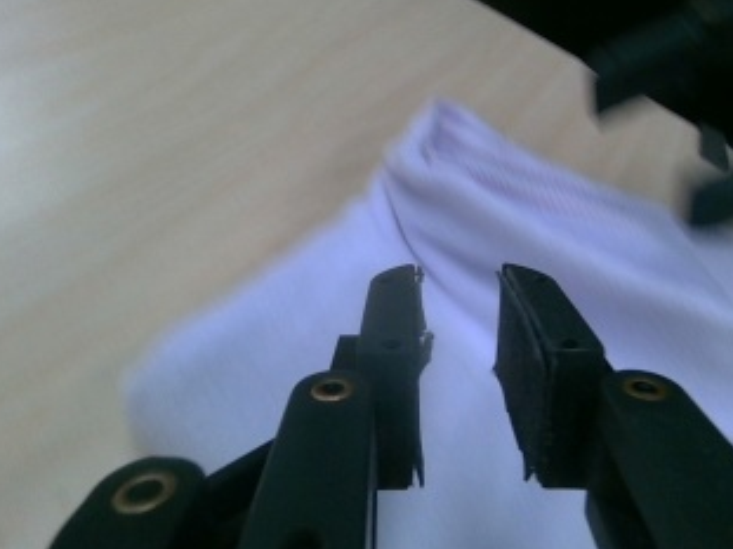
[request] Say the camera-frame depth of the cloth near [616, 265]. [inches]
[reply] 9.2 in
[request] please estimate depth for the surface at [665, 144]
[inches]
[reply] 12.8 in
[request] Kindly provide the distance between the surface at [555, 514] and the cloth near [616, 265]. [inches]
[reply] 4.8 in
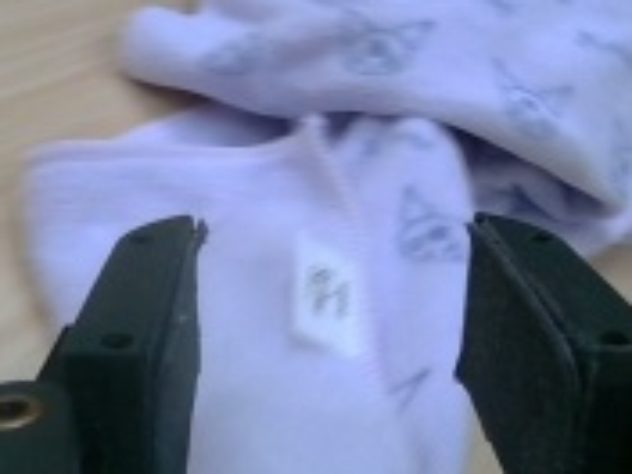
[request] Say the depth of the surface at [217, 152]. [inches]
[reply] 9.7 in
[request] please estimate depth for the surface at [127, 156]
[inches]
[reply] 9.6 in
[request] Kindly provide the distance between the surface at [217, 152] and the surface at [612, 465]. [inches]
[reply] 7.4 in
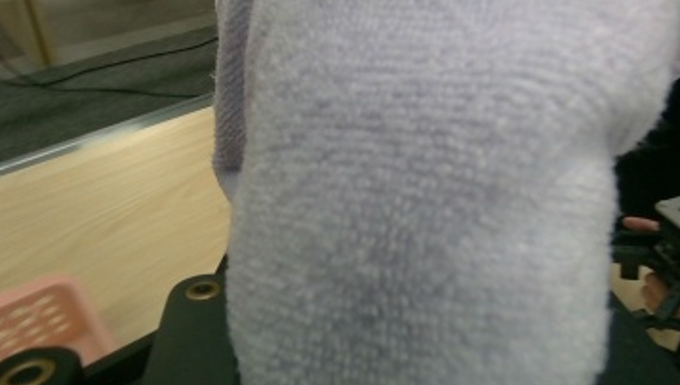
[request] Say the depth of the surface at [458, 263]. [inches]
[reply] 2.1 in
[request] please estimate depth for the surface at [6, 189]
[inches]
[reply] 15.5 in
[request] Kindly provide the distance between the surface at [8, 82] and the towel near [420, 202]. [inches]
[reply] 64.6 in
